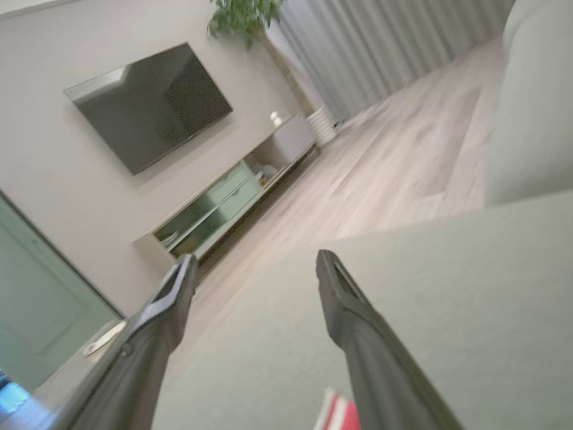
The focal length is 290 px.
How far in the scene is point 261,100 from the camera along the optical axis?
125.67 inches

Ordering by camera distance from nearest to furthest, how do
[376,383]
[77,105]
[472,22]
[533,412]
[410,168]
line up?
[376,383] → [533,412] → [410,168] → [77,105] → [472,22]

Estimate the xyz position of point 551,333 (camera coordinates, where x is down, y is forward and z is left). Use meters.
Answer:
(0.072, 0.184, -0.160)

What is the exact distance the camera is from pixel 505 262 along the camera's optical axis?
25.5 centimetres

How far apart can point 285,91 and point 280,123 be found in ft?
1.841

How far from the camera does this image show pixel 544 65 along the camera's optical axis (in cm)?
62.5

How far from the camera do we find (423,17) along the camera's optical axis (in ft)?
9.985

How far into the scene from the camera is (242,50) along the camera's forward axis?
3.167m

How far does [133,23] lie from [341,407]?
3.051 metres

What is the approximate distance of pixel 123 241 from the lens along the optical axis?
194.2cm

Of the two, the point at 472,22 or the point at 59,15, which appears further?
the point at 472,22

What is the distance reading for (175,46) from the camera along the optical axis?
8.393ft

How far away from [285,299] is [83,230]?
1.908 metres

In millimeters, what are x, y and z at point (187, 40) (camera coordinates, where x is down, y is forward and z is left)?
(-1594, 2705, 908)

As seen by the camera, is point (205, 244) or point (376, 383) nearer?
point (376, 383)

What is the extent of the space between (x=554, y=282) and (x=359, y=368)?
0.221 m

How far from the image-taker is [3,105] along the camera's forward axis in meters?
1.635

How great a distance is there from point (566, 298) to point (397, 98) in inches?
128.60

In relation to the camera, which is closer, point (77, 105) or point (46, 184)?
point (46, 184)

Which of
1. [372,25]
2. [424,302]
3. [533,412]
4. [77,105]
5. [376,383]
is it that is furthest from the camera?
[372,25]

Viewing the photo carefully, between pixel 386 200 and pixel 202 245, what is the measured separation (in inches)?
52.94

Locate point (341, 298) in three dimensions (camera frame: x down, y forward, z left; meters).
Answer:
(0.024, 0.083, -0.015)

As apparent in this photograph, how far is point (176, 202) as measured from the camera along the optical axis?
227.7cm
